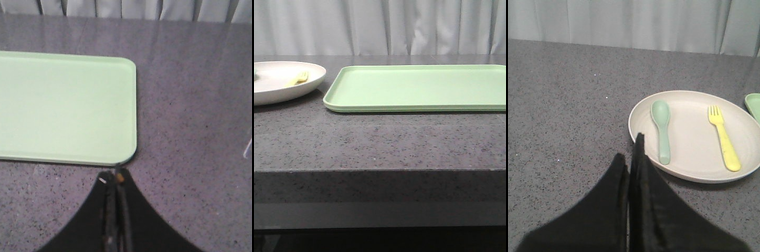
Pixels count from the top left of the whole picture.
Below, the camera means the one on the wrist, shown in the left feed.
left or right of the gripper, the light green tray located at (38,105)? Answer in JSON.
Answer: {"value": "left"}
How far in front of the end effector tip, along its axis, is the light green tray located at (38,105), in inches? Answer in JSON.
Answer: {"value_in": 11.9}
